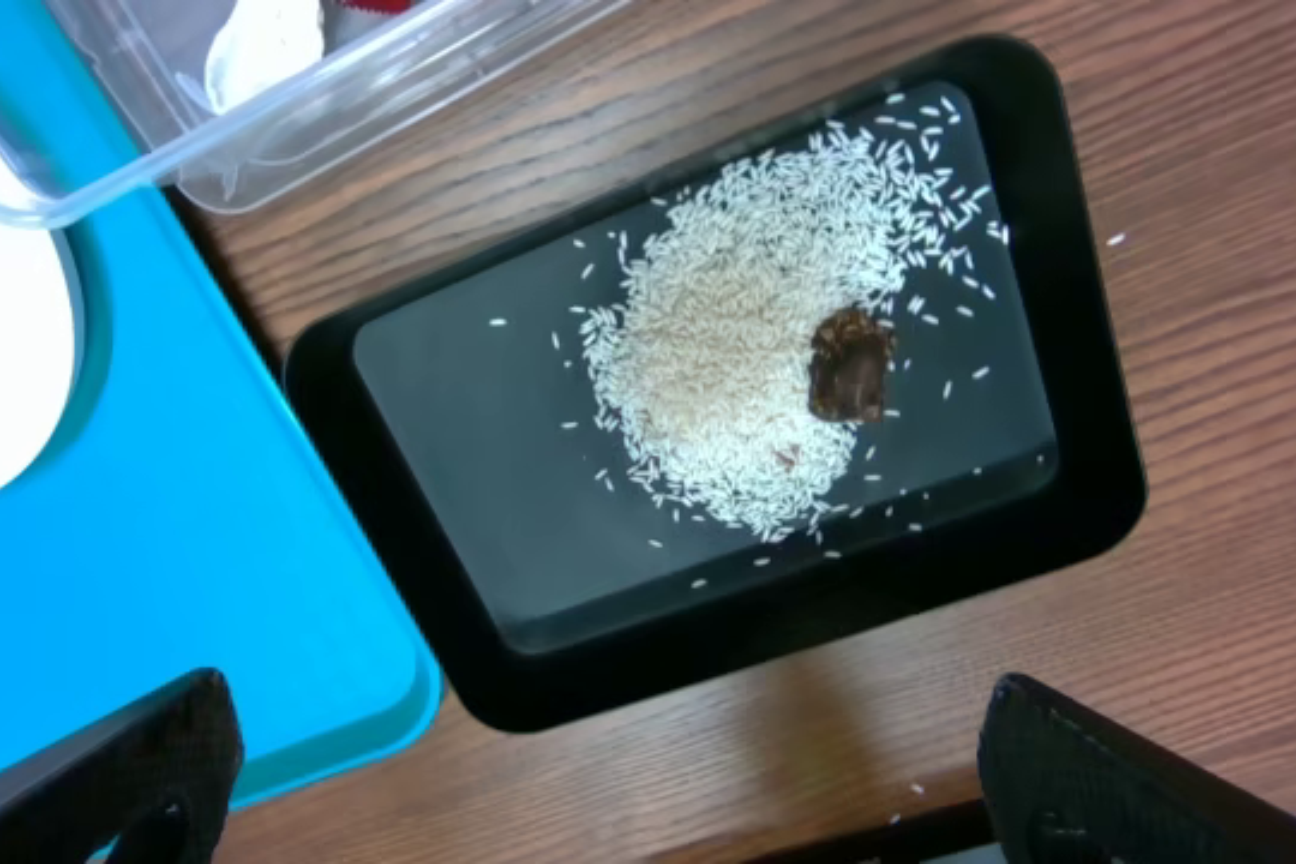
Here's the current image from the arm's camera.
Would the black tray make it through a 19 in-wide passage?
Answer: Yes
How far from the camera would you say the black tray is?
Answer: 13.8 in
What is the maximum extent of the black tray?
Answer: 11.1 in
